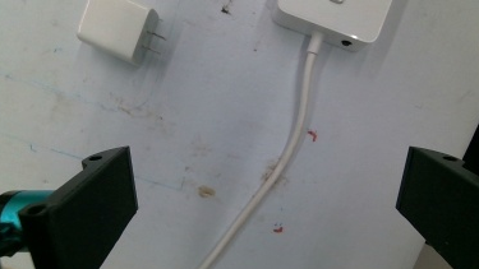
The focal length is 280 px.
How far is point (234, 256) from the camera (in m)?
0.275
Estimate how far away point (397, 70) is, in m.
0.253
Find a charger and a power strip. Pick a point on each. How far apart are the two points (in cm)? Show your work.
Charger: pixel (118, 23), depth ≈ 21.9 cm
Power strip: pixel (348, 19), depth ≈ 21.8 cm
Offset across the image ≈ 18.2 cm
Depth offset = 21.9 − 21.8 = 0.1 cm
Total distance = √(offset across the image² + depth offset²) = √(18.2² + 0.1²) = 18.2 cm
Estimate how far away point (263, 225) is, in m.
0.271
